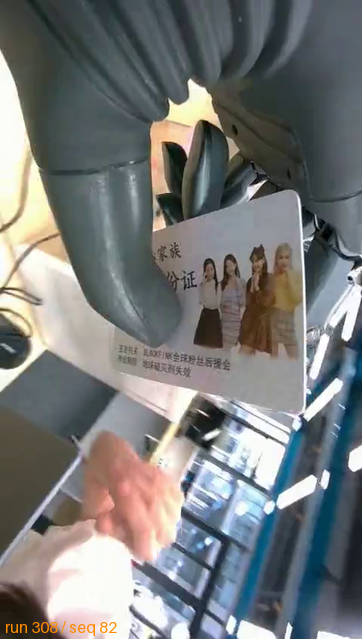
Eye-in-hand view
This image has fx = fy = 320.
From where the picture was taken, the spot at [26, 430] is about 8.3 inches away.
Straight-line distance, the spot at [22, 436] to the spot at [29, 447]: 0.4 inches.
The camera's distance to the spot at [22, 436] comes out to 8.2 inches.
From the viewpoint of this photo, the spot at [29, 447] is 8.0 inches away.
